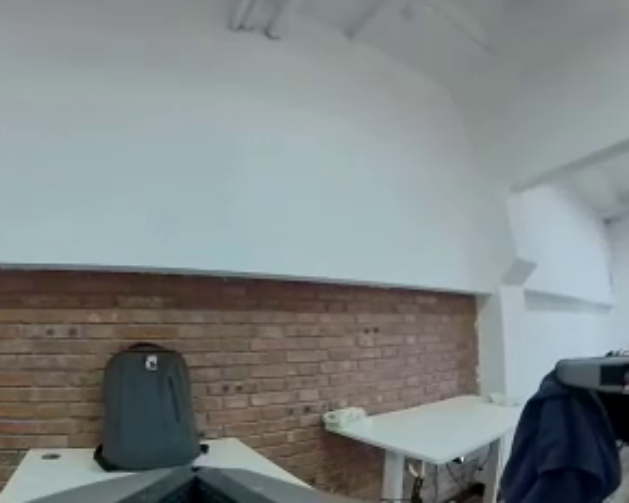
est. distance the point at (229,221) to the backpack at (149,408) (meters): 0.7
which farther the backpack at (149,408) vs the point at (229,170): point at (229,170)
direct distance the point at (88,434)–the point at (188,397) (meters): 0.4
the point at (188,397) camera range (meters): 0.9
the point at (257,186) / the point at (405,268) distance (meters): 0.9
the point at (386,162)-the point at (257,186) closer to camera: point at (257,186)
